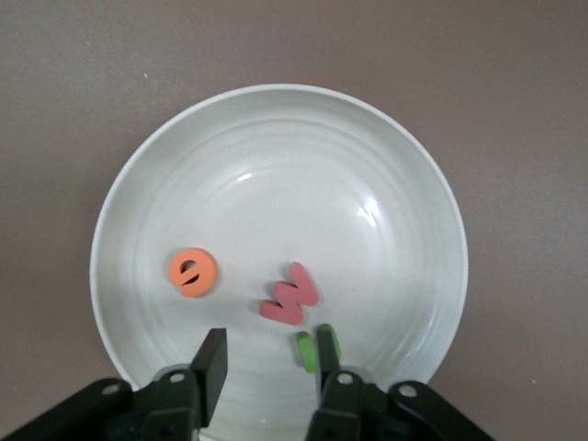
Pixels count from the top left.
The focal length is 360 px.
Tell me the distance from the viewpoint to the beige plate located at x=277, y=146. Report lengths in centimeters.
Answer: Roughly 19.8 centimeters.
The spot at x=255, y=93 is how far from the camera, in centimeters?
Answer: It's 17.9 centimeters away.
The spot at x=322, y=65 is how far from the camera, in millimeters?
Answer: Approximately 204 millimeters.
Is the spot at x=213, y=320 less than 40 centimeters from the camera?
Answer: yep
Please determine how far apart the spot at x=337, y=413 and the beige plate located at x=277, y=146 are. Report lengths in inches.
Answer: 5.6 inches or so.
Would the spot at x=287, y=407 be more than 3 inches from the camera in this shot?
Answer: yep
